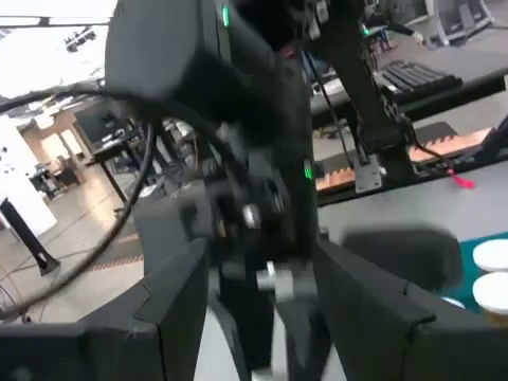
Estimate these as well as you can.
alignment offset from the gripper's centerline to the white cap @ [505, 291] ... right 225 mm, down 124 mm
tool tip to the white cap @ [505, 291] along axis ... 150 mm
